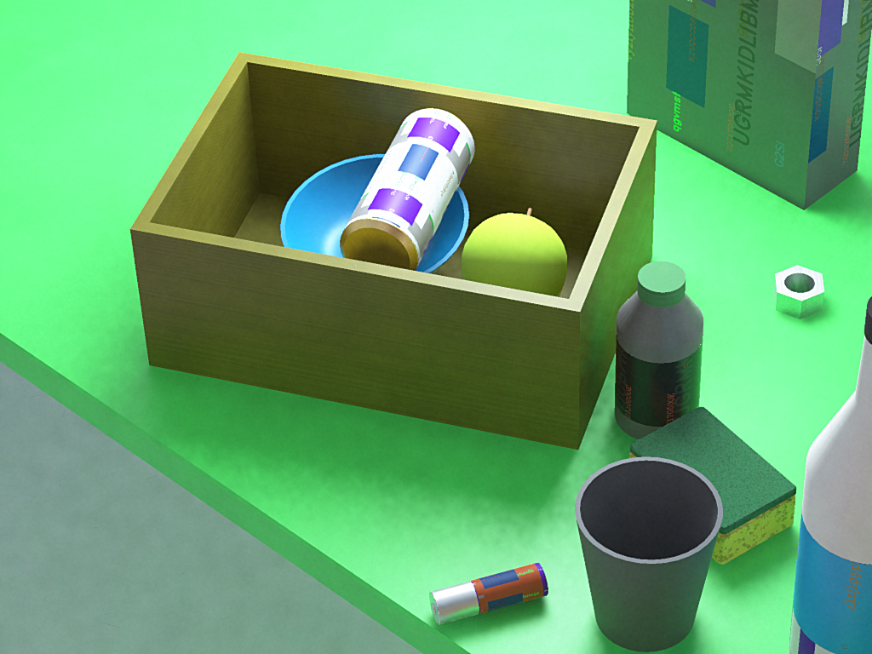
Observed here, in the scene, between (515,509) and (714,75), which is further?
(714,75)

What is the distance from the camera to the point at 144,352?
1.755 m

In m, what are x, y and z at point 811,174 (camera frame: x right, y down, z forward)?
(0.266, -0.108, 1.829)

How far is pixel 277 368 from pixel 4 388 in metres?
1.417

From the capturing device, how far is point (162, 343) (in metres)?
1.727

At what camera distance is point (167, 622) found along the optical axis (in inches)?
109.63

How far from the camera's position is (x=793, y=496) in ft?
5.247

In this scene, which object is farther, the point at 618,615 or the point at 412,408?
the point at 412,408

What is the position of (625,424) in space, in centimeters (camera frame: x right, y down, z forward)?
(12.3, 6.3, 167.9)

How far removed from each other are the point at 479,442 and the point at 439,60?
1.382 feet

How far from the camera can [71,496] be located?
2929 millimetres

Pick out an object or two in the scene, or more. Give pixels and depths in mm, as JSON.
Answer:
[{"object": "cup", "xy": [647, 528], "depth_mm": 1563}, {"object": "bottle", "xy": [657, 352], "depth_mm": 1622}]

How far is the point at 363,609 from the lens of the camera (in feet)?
5.282

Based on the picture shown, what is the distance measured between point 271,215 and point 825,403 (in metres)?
0.426

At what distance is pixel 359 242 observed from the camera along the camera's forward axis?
1.653 m

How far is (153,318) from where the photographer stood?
5.623ft

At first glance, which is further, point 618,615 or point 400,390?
point 400,390

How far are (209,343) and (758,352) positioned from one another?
0.368m
